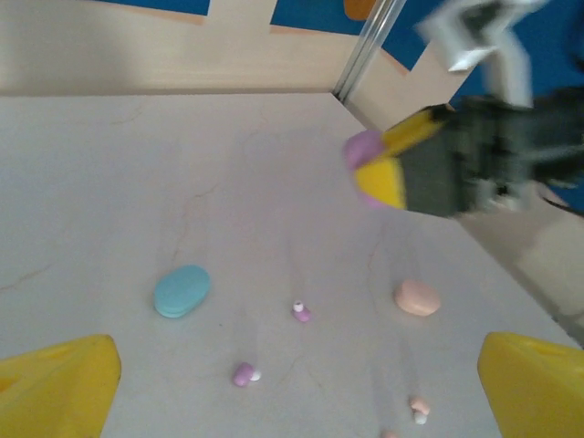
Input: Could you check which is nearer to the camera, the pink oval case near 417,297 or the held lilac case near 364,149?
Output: the held lilac case
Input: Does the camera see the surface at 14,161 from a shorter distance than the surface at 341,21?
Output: yes
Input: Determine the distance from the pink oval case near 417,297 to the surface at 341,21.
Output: 57.9 cm
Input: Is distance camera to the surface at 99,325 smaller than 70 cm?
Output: yes
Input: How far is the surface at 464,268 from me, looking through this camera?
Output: 59.0 cm
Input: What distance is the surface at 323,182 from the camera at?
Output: 60.5 cm
